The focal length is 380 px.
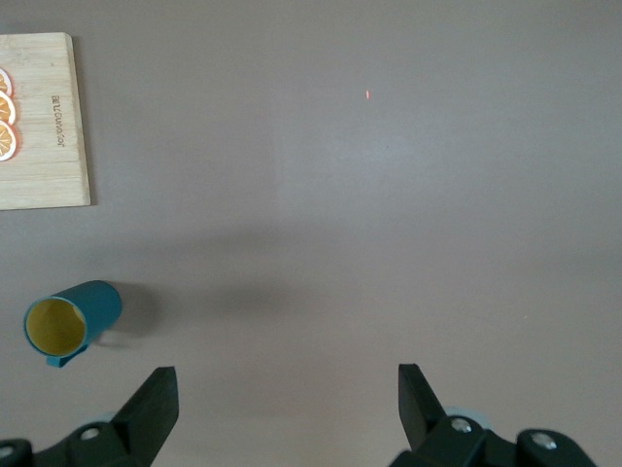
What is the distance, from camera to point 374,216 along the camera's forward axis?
0.552 m

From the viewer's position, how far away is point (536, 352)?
1.892 feet

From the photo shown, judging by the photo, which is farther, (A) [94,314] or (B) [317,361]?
(B) [317,361]

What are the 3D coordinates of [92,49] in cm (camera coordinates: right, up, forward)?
(-31.0, 26.1, 52.4)

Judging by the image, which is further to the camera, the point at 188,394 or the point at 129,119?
the point at 188,394

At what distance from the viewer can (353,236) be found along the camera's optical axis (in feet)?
1.823

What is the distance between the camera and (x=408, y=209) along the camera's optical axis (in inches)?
21.68

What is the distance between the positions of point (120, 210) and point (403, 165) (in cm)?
42.1

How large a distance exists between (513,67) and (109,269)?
658mm

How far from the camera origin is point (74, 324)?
1.808 ft

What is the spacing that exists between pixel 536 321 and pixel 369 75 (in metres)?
0.445

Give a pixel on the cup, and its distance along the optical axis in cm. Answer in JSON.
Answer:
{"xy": [70, 319], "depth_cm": 54.8}

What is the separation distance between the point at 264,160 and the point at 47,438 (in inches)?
22.17

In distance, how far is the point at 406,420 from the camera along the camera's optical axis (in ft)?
0.446

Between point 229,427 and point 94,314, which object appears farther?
point 229,427

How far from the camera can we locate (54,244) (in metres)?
0.559

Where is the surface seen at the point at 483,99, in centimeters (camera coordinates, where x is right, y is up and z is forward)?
(24.2, 19.2, 53.1)

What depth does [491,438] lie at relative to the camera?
10.4cm
